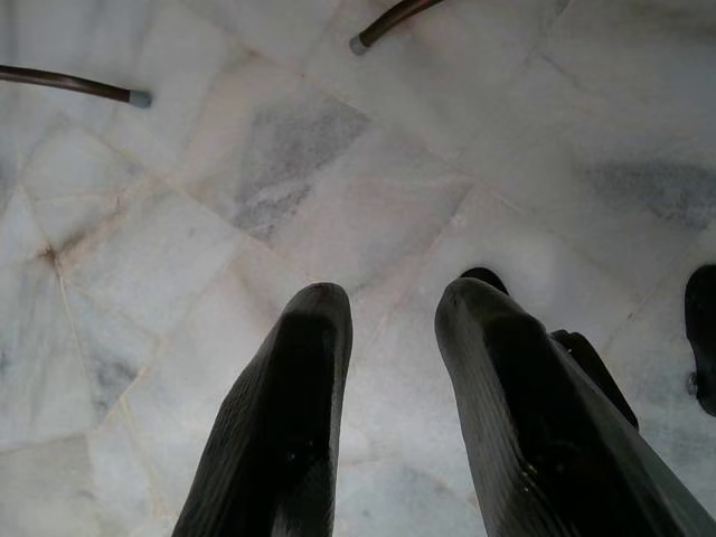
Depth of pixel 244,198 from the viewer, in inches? 28.9 in
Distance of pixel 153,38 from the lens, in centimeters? 79.8 cm
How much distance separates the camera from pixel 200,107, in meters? 0.758 m
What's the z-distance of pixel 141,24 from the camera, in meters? 0.808 m
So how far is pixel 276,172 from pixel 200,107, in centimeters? 18.2 cm
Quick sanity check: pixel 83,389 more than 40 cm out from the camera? yes
